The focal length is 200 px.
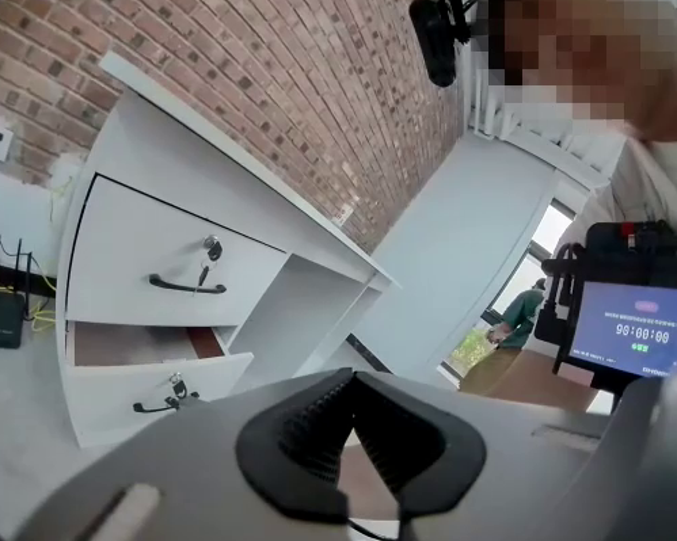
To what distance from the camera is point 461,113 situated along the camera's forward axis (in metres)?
1.56

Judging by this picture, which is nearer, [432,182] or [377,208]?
[377,208]

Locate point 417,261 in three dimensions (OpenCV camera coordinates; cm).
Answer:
(75.2, -9.3, 187.4)

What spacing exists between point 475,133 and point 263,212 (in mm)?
2477

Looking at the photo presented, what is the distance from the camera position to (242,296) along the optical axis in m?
0.36

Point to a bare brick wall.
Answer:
(216, 37)

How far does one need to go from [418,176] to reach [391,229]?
0.59 meters

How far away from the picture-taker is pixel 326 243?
0.47m

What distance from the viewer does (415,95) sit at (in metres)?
1.07

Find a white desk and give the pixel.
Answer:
(140, 233)

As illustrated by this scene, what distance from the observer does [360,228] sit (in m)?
1.65

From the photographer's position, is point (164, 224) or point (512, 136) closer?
point (164, 224)

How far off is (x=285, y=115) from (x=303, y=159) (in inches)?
8.88

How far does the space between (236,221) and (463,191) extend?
2184 millimetres

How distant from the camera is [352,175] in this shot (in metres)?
1.21

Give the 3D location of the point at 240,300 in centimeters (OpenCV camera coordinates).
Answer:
(-18.2, 5.5, 36.4)

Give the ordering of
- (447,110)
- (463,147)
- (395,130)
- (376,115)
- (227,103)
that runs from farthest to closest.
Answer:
(463,147) > (447,110) > (395,130) > (376,115) > (227,103)

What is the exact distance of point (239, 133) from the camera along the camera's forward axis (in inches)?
25.73

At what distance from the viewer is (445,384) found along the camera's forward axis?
1.55 metres
